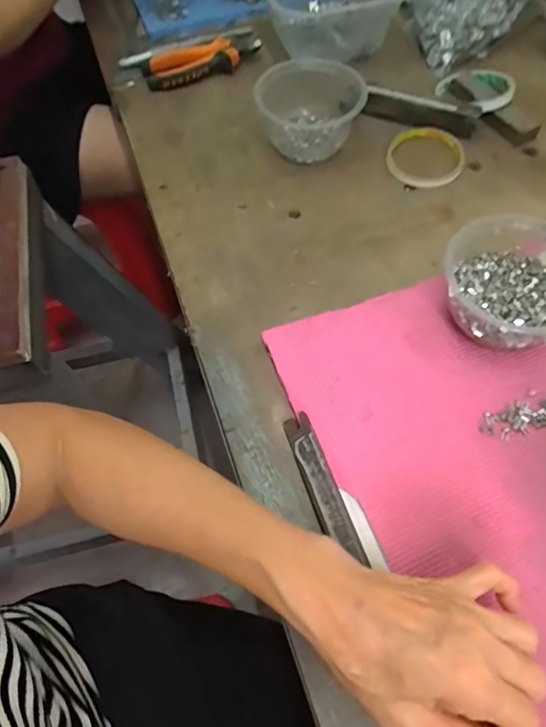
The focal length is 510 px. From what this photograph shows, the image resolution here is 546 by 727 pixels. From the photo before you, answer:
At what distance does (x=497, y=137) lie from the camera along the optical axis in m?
0.56

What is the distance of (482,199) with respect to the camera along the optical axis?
52.3cm

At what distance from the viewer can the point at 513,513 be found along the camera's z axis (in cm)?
36.1

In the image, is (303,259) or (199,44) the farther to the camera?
(199,44)

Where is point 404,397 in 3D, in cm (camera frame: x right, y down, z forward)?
(10.5, 2.7, 40.7)

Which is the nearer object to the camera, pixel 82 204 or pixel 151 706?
pixel 151 706

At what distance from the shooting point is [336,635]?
257 mm

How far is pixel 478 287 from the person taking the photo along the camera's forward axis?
1.355ft

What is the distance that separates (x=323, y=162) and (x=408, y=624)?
464 mm

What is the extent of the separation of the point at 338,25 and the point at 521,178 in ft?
1.03

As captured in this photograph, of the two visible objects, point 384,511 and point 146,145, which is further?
point 146,145

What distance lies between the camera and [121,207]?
968 mm

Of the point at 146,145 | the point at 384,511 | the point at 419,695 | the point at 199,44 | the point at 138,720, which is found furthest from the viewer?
the point at 199,44

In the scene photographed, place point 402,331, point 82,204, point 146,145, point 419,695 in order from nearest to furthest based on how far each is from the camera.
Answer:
point 419,695 < point 402,331 < point 146,145 < point 82,204

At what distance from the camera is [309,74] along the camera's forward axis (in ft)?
1.79

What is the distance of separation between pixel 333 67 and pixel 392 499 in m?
0.45

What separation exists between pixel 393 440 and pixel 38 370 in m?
0.37

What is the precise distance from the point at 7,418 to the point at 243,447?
0.554 feet

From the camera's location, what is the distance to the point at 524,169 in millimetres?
541

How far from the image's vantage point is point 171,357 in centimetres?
104.8

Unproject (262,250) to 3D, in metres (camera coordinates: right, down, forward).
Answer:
(-0.010, -0.111, 0.499)

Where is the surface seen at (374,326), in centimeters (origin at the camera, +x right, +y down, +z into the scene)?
(8.7, -3.2, 43.7)

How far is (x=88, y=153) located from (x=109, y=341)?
0.38 m
